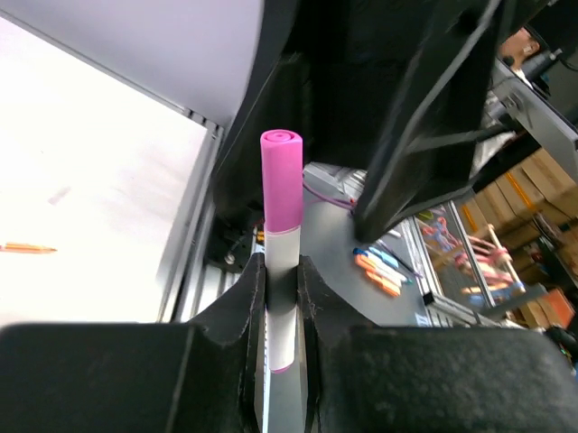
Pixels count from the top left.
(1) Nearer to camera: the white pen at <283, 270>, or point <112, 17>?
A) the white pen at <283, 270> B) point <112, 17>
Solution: A
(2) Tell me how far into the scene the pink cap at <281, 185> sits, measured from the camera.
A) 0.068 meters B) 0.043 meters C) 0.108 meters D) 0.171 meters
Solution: C
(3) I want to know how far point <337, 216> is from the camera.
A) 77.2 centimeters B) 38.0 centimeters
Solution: A
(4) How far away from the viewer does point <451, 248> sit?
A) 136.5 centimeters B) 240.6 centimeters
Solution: B
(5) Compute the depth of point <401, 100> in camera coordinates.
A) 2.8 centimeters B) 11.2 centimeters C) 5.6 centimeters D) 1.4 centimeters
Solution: B
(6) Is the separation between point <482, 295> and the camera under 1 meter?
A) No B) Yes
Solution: A
